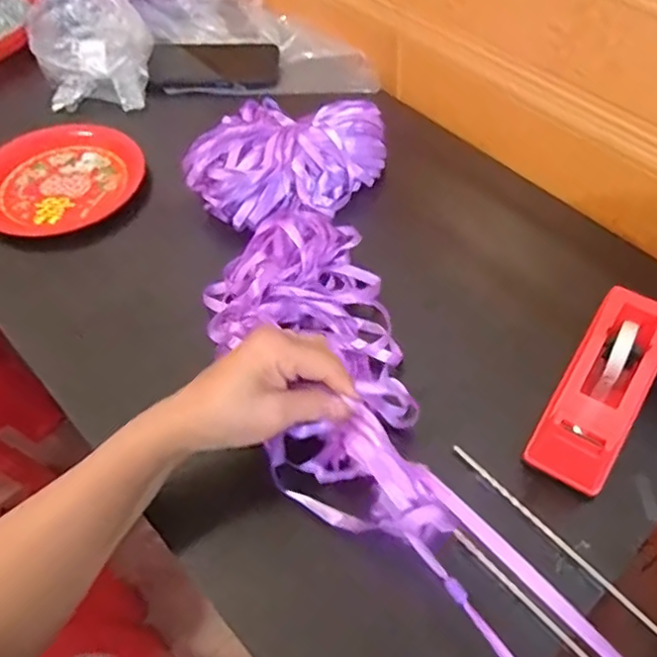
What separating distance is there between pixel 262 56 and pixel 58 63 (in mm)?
240

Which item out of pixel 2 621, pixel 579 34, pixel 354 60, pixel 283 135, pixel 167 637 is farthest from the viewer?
pixel 167 637

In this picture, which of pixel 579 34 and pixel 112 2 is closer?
pixel 579 34

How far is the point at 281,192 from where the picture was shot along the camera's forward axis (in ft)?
1.983

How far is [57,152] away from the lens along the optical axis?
709 mm

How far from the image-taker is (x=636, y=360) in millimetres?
416

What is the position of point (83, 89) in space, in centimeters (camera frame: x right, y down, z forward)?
(-28.6, -28.2, 76.9)

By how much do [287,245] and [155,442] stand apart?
0.816 feet

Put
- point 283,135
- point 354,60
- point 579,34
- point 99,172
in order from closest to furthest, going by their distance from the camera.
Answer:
point 579,34 → point 283,135 → point 99,172 → point 354,60

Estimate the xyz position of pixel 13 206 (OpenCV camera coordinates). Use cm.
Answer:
(-32.2, -12.4, 67.1)

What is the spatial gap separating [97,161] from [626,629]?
937mm

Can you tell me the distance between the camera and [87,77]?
758mm

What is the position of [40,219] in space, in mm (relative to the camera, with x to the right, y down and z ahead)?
(-290, -109, 657)

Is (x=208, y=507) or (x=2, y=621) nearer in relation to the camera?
(x=2, y=621)

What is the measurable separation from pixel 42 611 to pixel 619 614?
78.0 centimetres

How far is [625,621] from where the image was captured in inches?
31.74

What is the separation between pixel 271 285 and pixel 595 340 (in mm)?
267

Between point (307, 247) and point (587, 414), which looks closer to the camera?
point (587, 414)

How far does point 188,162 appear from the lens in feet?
2.042

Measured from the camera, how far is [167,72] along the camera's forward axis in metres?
0.792

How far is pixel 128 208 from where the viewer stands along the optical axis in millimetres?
653

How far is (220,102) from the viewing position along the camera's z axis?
0.777m

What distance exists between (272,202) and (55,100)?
338mm
